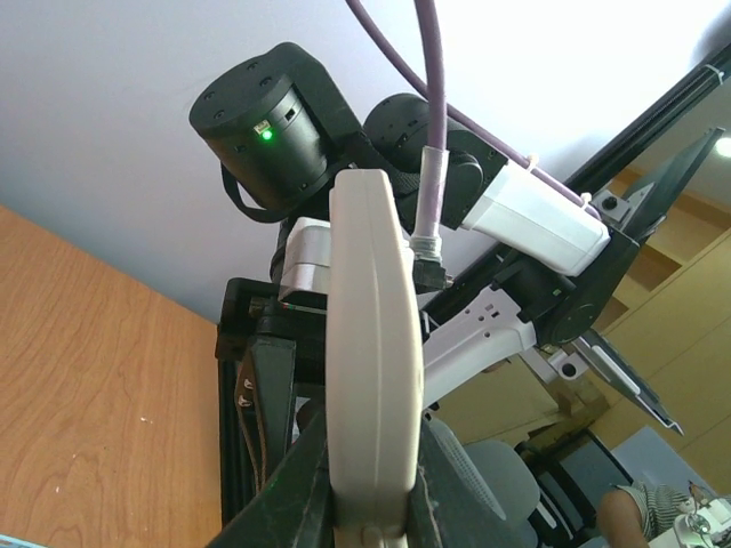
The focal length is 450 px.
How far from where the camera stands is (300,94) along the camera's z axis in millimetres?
213

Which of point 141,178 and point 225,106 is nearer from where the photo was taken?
point 225,106

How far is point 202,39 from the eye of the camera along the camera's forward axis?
20.70 inches

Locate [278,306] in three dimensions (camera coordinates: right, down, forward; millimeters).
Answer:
(-39, 15, 210)

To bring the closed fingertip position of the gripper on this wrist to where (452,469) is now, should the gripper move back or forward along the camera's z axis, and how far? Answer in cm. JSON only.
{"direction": "back", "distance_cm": 2.9}

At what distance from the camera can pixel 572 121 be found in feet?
2.342

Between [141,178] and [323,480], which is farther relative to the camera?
[141,178]

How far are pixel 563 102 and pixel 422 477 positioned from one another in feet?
2.488

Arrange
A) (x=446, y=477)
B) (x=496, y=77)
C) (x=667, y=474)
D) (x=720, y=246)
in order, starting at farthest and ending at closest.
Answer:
(x=720, y=246) > (x=667, y=474) > (x=496, y=77) > (x=446, y=477)

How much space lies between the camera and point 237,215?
0.650m

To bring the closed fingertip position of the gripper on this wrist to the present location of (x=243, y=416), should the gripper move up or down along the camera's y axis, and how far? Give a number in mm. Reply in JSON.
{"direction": "down", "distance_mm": 34}

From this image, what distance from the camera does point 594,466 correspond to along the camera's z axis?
2840mm

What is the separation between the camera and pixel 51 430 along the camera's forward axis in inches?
14.39

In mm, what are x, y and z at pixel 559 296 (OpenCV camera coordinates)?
(188, 20, 424)

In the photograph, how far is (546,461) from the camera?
302.9 centimetres

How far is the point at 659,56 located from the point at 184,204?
76.3 cm

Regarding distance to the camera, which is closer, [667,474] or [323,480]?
[323,480]

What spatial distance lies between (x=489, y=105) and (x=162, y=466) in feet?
2.037

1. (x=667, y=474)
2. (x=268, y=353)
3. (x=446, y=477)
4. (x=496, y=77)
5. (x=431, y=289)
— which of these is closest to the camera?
(x=446, y=477)

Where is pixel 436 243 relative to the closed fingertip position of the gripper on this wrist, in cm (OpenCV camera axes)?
(2.7, -4.7, 7.3)

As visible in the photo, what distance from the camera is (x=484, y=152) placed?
0.272 meters

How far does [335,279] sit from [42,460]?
39.3cm

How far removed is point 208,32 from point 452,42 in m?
0.312

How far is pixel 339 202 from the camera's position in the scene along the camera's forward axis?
8.7 centimetres

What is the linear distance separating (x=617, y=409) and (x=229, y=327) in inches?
143.05

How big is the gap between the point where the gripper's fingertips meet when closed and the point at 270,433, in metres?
0.099

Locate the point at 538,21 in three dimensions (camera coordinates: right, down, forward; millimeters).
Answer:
(244, -352, 611)
